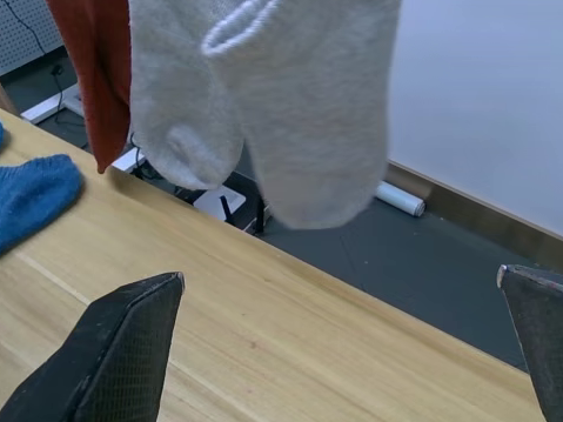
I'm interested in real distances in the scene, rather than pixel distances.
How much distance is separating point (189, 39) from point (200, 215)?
12.8 cm

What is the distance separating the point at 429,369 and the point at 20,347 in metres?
0.240

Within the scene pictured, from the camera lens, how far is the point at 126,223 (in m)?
0.335

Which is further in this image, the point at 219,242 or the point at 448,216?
the point at 448,216

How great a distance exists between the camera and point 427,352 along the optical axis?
0.264 meters

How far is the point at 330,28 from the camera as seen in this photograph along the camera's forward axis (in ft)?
0.626

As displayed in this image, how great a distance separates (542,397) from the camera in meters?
0.085

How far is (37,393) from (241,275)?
241 mm

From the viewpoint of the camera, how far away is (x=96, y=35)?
0.967ft

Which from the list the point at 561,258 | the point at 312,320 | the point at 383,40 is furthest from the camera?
the point at 561,258

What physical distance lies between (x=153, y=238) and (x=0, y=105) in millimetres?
344

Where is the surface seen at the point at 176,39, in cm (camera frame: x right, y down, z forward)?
(-5.6, -9.2, 25.3)

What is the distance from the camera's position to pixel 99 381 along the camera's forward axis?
0.064 m

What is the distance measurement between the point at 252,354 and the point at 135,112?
166 millimetres

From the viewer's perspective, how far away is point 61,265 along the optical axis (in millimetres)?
312

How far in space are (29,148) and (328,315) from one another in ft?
0.965

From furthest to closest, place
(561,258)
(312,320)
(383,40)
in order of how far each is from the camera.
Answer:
(561,258), (312,320), (383,40)

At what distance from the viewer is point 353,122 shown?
0.225 metres

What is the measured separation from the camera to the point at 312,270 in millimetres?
300

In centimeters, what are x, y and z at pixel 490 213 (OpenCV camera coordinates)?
(49.7, 0.6, 106.3)

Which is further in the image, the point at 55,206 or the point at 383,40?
the point at 55,206

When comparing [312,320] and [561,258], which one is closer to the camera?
[312,320]

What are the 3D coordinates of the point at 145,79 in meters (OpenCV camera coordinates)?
(-0.079, -0.077, 0.276)
